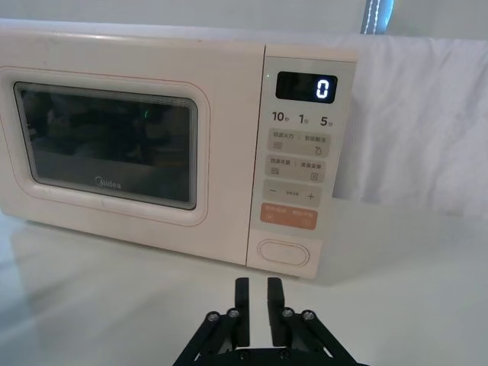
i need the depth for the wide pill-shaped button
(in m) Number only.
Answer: 0.333
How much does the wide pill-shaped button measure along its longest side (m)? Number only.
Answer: 0.058
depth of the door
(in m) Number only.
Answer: 0.343
